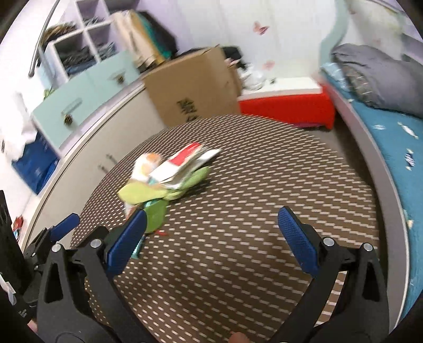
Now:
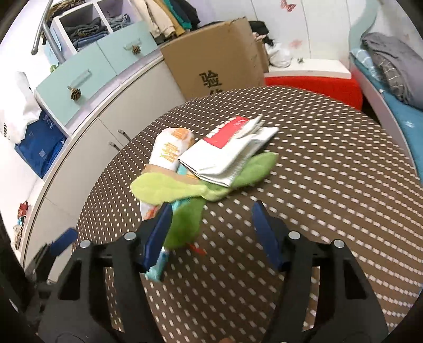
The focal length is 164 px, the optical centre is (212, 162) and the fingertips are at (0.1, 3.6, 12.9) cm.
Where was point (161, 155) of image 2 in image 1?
[139, 172]
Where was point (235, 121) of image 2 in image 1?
[190, 147]
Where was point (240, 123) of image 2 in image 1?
[194, 148]
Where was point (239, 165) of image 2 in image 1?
[185, 176]
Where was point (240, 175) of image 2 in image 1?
[186, 182]
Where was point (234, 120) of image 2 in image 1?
[189, 146]
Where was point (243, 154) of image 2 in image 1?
[188, 169]
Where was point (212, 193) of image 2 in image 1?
[170, 195]
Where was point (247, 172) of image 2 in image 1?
[190, 180]
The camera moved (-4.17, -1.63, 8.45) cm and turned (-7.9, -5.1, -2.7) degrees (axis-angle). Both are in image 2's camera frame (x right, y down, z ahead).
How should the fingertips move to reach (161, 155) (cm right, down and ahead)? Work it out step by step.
Same point in image 1: (139, 172)
Lens distortion: small
Without the rotation = (139, 172) rotated by (7.9, 5.1, 2.7) degrees = (156, 146)
Parallax in y = 146 - 155 = -9 px, too small to triangulate
Depth by eye ≈ 18.0 cm
Right of the camera ≈ -5.8 cm
Down from the camera ≈ -0.9 cm
From the fingertips = (right, down, depth) - fingertips = (-5.8, -0.9, 18.0) - (0.1, 3.6, 12.9) = (-5.9, -4.5, 5.1) cm
Between the fingers? no
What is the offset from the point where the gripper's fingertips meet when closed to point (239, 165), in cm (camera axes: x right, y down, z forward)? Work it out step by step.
Same point in image 1: (185, 176)
Lens distortion: small
Without the rotation = (185, 176) rotated by (7.9, 5.1, 2.7) degrees = (200, 152)
Parallax in x = 200 - 239 = -39 px
Pixels from centre = 200 - 212 = -12 px
Depth = (focal length · move right - pixels from centre · move ahead) / parallax = (164 · (-4.17) - (-12) · 8.45) / (-39) = (-683.88 - (-101.4)) / (-39) = -582.48 / (-39) = 14.9 cm
Right of the camera = (x - centre x) · depth / focal length = (239 - 212) · 14.9 / 164 = 2.5 cm
Down from the camera = (y - centre y) · depth / focal length = (165 - 162) · 14.9 / 164 = 0.3 cm
From the fingertips = (right, down, depth) - fingertips = (2.5, 0.3, 14.9) - (0.1, 3.6, 12.9) = (2.4, -3.3, 2.0) cm
Between the fingers? no
